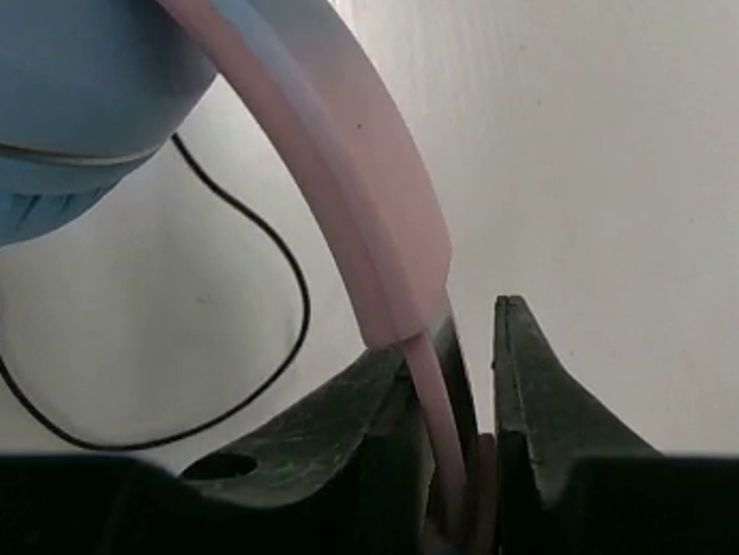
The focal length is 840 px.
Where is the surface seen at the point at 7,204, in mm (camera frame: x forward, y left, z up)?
(101, 40, 8)

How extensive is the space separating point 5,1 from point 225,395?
27.2 cm

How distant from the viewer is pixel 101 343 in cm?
33.8

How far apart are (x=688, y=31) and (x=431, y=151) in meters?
0.134

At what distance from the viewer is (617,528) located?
3.3 centimetres

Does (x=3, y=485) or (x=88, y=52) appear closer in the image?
(x=3, y=485)

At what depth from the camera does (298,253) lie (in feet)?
1.133

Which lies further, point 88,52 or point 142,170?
point 142,170

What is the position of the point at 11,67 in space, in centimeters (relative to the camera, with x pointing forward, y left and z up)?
(8.8, 3.5, 2.1)

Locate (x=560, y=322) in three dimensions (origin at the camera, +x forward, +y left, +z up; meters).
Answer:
(0.362, -0.083, -0.020)

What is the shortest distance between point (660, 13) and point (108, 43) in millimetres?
324

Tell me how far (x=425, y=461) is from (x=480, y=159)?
0.285m

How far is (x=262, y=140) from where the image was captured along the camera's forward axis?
0.341 meters

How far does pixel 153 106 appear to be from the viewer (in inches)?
4.03

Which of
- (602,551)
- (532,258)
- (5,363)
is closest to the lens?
(602,551)

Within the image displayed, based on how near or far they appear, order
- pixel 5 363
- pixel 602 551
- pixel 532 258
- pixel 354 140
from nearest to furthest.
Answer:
1. pixel 602 551
2. pixel 354 140
3. pixel 5 363
4. pixel 532 258

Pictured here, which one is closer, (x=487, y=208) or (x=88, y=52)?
(x=88, y=52)

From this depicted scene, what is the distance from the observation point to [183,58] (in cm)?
10.0

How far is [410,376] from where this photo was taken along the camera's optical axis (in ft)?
0.338

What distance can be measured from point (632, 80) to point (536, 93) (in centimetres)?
4.6

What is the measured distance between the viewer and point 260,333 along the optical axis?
346mm

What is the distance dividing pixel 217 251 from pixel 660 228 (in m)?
0.191

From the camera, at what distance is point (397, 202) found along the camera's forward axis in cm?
9.6
